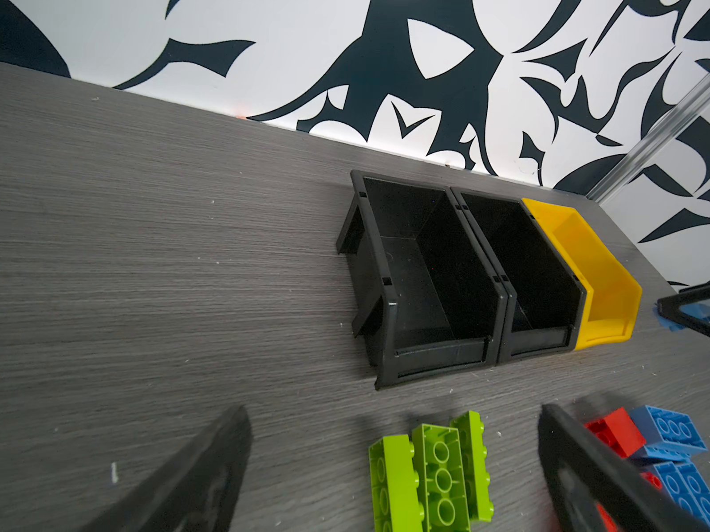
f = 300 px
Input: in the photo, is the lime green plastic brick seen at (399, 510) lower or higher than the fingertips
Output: The lime green plastic brick seen at (399, 510) is lower in the photo.
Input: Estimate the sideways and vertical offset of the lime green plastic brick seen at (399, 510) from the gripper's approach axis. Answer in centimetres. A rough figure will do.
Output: Move the gripper 1 centimetre right and 12 centimetres down.
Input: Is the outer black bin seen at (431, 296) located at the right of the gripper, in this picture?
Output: Yes
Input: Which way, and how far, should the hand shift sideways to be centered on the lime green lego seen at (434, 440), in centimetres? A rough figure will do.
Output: 4 centimetres right, roughly.
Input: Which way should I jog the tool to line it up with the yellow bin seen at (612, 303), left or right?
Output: The yellow bin seen at (612, 303)? right.
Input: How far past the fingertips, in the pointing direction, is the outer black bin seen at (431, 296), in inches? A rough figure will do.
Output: Close to 9 inches.
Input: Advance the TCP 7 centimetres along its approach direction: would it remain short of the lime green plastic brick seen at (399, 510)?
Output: No
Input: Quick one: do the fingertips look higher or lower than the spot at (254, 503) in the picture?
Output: The fingertips are higher in the picture.
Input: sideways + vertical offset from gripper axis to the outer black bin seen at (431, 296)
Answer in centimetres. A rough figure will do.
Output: The in-plane displacement from the gripper axis to the outer black bin seen at (431, 296) amounts to 5 centimetres right and 10 centimetres down.
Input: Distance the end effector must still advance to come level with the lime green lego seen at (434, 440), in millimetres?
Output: Estimated 85 millimetres.
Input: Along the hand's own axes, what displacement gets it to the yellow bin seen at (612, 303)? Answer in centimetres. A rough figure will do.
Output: In gripper coordinates, the offset from the fingertips to the yellow bin seen at (612, 303) is 30 centimetres right, 14 centimetres down and 26 centimetres forward.
